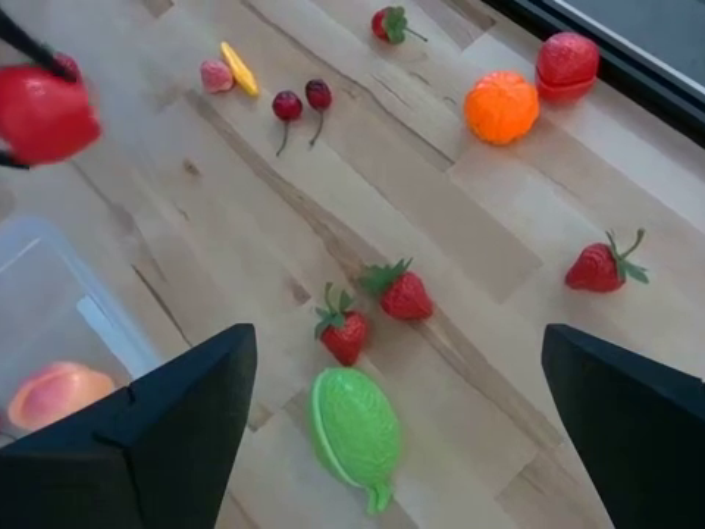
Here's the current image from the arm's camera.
Quick check: width of the orange?
a. 2.9 cm
b. 5.2 cm
c. 1.6 cm
d. 9.1 cm
b. 5.2 cm
